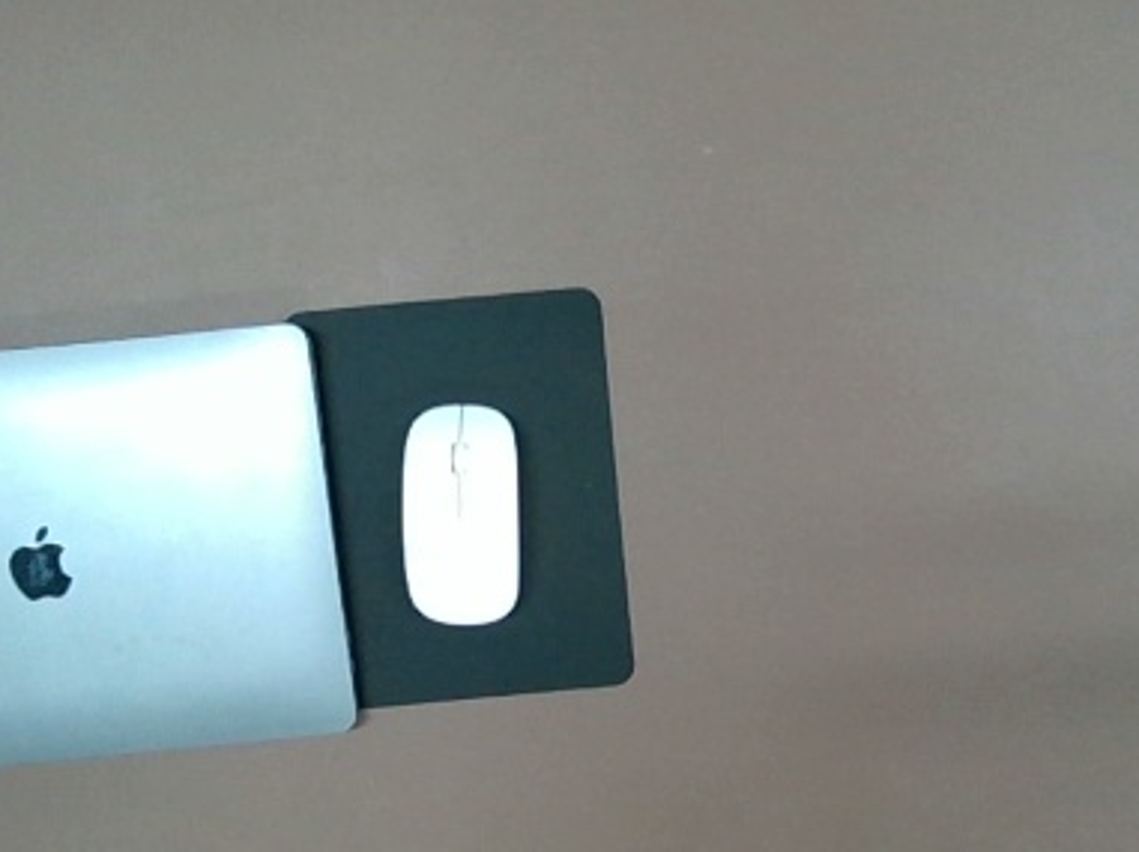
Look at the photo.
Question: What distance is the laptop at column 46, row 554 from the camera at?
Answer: Approximately 0.584 metres.

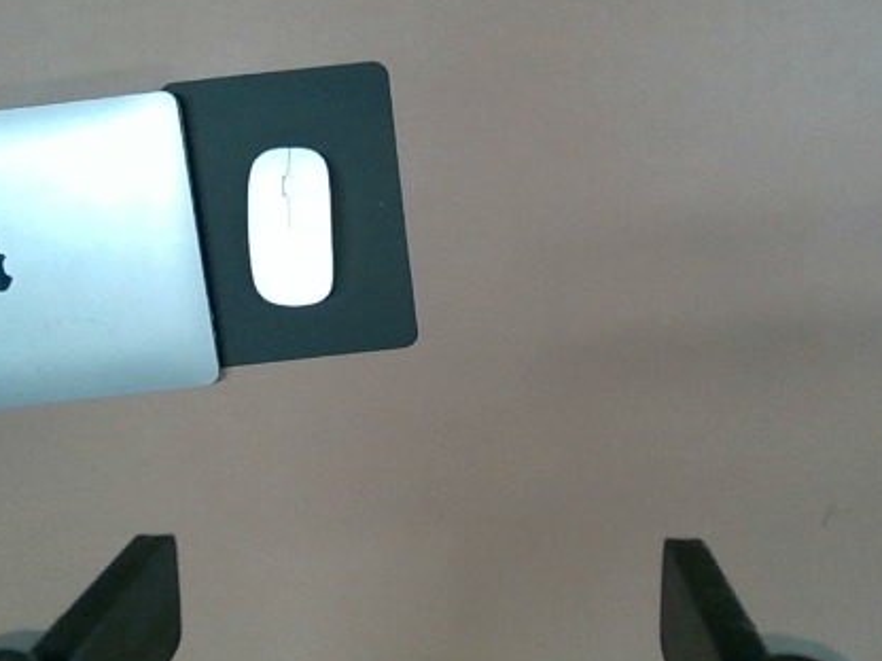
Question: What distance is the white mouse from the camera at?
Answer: Approximately 0.573 metres.

